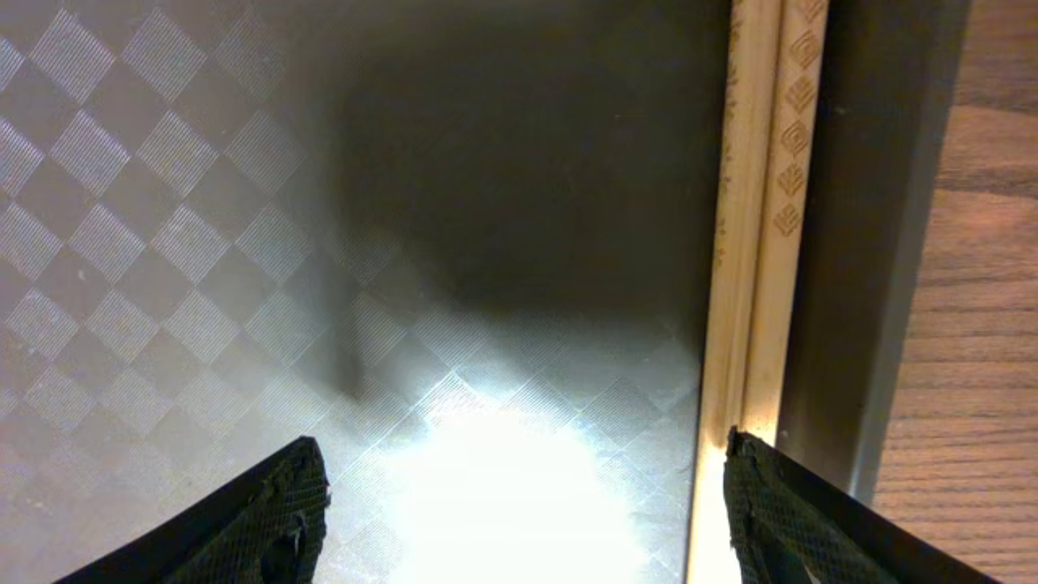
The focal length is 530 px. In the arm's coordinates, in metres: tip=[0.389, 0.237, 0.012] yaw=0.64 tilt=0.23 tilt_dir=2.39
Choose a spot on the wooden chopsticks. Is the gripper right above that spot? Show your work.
Wooden chopsticks: pixel (763, 227)
Where the gripper would land: (518, 430)
Gap right in the picture ≈ 0.046 m
Gap up in the picture ≈ 0.045 m
Picture right, in the arm's axes = (cos(yaw), sin(yaw)) = (cos(0.64), sin(0.64)) = (0.802, 0.597)
Picture up, in the arm's axes = (-sin(yaw), cos(yaw)) = (-0.597, 0.802)
Move = gap right × picture right + gap up × picture up = 0.046 × (0.802, 0.597) + 0.045 × (-0.597, 0.802) = (0.010, 0.064) m
Goal = tip + move = (0.389, 0.237) + (0.010, 0.064) = (0.399, 0.301) m
Distance to move = √(0.010² + 0.064²) = 0.065 m
Lined up (within 0.02 m)? 0.065 ≥ 0.02, so no
